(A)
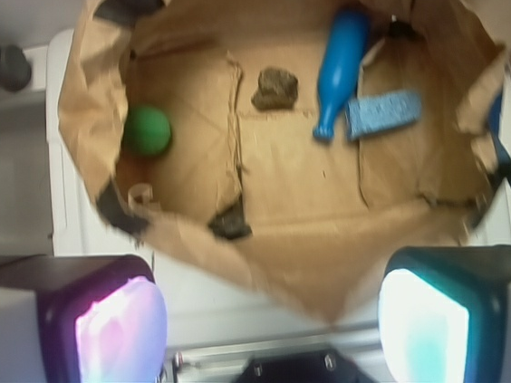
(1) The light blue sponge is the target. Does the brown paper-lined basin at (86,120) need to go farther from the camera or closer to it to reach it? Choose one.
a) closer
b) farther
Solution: b
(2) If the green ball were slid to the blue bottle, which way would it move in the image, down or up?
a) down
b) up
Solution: b
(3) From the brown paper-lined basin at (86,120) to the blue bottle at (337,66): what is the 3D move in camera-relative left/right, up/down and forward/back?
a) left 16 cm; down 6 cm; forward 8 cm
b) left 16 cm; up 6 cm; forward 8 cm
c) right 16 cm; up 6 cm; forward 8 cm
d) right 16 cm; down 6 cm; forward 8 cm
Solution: c
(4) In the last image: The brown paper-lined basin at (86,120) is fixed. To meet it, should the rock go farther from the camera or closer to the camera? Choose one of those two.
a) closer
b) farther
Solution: a
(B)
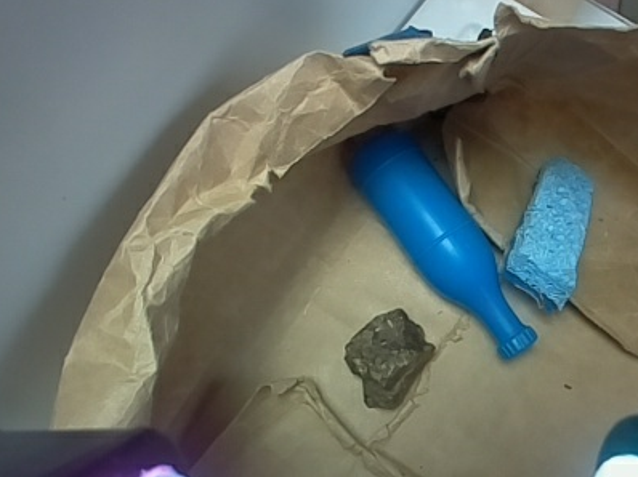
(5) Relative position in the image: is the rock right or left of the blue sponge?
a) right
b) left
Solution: b
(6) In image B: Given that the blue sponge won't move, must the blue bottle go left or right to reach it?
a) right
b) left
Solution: a
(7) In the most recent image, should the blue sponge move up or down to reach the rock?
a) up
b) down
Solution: b
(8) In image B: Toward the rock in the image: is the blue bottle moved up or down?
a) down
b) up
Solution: a
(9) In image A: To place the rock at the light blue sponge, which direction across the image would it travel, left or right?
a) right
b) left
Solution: a
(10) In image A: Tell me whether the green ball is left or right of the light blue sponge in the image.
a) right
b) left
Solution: b
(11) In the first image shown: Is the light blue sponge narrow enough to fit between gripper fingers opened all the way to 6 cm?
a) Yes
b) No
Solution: a
